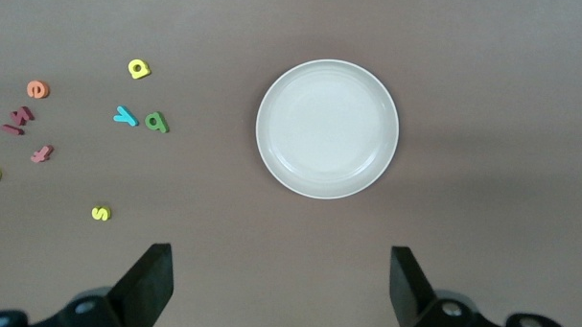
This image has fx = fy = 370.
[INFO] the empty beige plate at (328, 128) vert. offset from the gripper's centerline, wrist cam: 0.3 centimeters up
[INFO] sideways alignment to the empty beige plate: 4.2 centimeters right
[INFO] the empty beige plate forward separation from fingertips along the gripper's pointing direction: 37.4 centimeters
